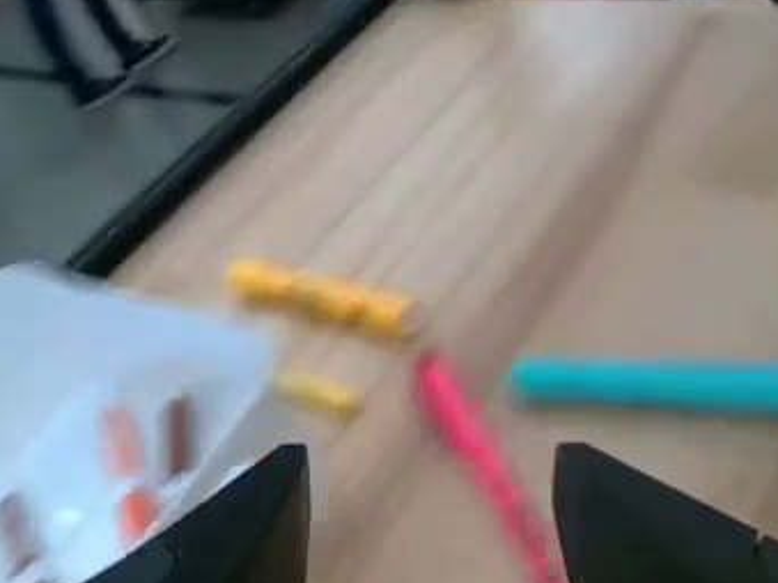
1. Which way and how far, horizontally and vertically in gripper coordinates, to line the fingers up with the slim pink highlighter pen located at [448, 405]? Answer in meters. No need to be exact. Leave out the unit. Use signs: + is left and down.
[-0.02, 0.07]
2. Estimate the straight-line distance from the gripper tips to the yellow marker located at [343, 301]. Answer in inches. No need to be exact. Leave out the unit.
10
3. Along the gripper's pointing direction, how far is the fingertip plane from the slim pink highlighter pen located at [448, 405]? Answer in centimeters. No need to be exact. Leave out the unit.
18
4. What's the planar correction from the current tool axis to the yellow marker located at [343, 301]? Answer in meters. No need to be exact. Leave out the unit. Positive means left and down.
[0.02, 0.04]
